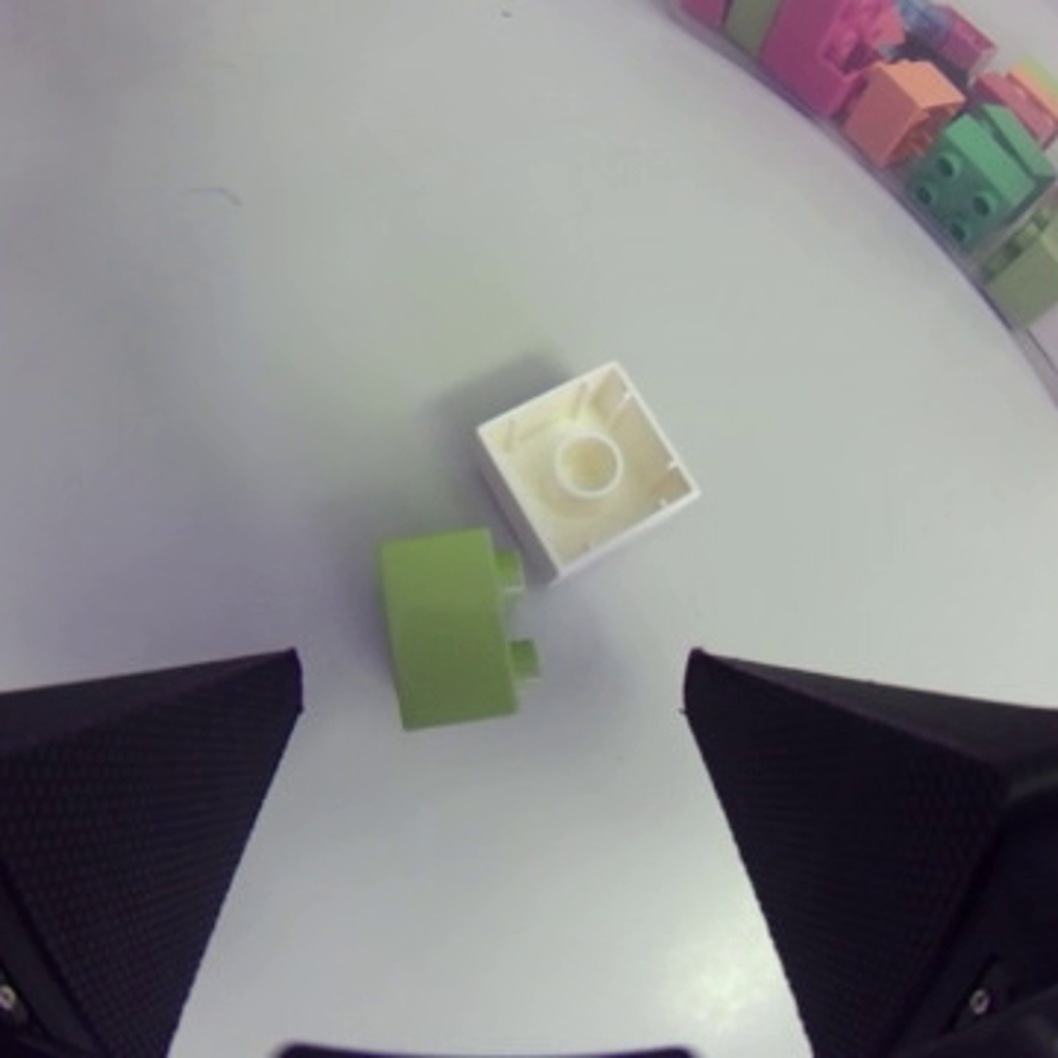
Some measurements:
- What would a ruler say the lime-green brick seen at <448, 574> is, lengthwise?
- 3 centimetres
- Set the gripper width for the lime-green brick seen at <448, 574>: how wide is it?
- 2 centimetres
